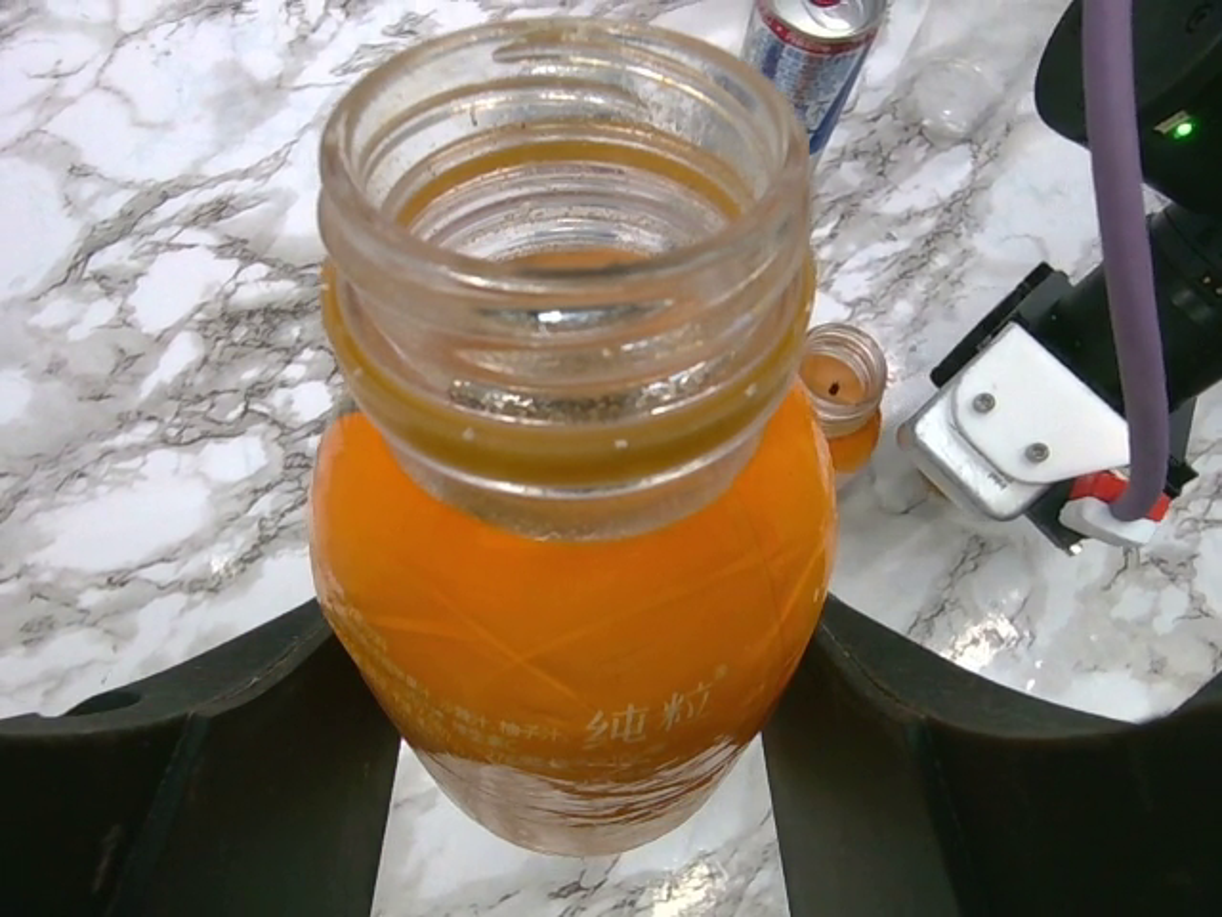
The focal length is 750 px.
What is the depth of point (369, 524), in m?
0.071
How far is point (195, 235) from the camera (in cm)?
39.9
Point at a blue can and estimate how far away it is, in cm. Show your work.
Pixel: (808, 46)
Endpoints: (748, 34), (854, 81)
Apparent size = sqrt((854 - 748)^2 + (81 - 34)^2) = 116 px
Real size: about 4.9 cm
Depth = focal length * real size / apparent size = 750 * 4.9 / 116 = 31.7 cm
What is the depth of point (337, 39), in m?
0.444
